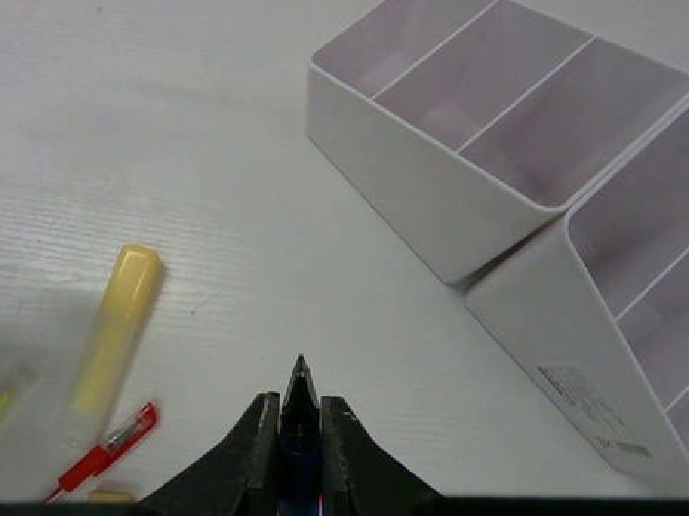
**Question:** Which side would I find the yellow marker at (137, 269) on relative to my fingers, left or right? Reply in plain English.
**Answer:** To bring the tool in line with the yellow marker at (137, 269), nudge it left.

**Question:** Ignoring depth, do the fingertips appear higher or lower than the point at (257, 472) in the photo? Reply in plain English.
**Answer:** The fingertips are higher in the photo.

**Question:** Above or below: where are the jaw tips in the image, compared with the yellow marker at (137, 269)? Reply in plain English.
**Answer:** The jaw tips appear below the yellow marker at (137, 269) in the image.

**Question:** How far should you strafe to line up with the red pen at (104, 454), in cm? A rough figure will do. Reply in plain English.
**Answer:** The lateral move that lines the hand up with the red pen at (104, 454) is 11 cm left.

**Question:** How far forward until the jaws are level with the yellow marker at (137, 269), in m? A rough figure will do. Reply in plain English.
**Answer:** Along where the gripper points, the separation between its tips and the yellow marker at (137, 269) is 0.16 m.

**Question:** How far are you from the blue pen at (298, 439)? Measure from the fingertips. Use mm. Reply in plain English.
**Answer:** The blue pen at (298, 439) sits 24 mm from the gripper's fingertips.

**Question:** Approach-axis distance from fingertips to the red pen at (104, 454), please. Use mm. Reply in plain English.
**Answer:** The approach-axis offset between the TCP and the red pen at (104, 454) is 76 mm.

